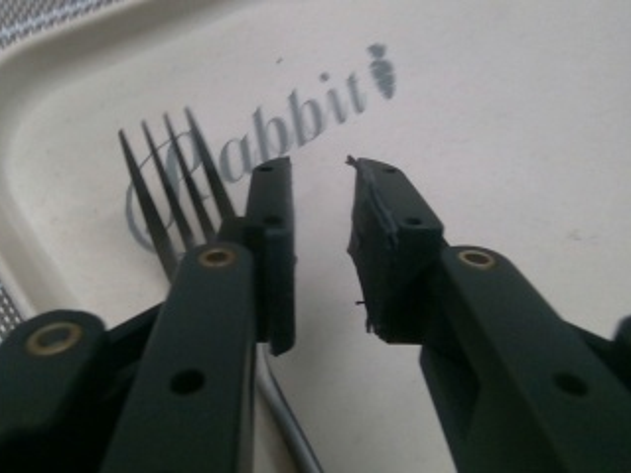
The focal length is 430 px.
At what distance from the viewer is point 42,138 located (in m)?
0.11

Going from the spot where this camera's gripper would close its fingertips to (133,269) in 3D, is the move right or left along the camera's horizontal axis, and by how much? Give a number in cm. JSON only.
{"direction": "left", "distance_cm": 4.8}

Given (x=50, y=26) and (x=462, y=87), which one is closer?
(x=50, y=26)

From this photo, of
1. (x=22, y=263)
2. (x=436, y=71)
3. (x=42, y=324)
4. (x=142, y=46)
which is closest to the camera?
(x=42, y=324)

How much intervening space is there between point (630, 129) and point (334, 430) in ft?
0.53

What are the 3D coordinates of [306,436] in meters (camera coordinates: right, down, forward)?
(-0.003, 0.055, 0.117)

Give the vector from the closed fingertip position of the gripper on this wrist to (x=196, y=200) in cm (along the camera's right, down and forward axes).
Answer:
(-3.3, -0.6, 1.3)

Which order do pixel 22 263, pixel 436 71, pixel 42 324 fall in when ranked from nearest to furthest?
pixel 42 324 → pixel 22 263 → pixel 436 71

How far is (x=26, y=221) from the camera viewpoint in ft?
0.35

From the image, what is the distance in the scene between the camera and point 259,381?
116 millimetres

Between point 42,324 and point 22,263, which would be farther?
point 22,263

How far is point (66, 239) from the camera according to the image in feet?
0.36

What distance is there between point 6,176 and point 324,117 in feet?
0.30

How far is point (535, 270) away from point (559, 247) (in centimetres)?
1.4

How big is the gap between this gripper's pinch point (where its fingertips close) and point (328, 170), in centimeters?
3.1

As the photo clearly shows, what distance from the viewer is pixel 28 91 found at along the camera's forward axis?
11.0cm

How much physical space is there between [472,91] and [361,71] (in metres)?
0.04

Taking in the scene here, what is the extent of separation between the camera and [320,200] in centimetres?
13.1

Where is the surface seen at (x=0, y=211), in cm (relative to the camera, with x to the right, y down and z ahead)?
(-7.9, -0.6, 10.3)

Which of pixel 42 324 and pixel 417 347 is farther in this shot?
pixel 417 347

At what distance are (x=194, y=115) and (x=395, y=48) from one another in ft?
0.24

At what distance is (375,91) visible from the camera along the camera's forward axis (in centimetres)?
14.4

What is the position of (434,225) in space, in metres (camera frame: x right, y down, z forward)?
(0.022, -0.002, 0.080)

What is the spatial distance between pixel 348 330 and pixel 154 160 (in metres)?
0.07

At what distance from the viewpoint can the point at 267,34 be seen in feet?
0.45

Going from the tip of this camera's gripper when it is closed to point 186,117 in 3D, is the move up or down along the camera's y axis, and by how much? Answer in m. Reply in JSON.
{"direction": "up", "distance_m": 0.031}

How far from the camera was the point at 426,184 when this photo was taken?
142mm
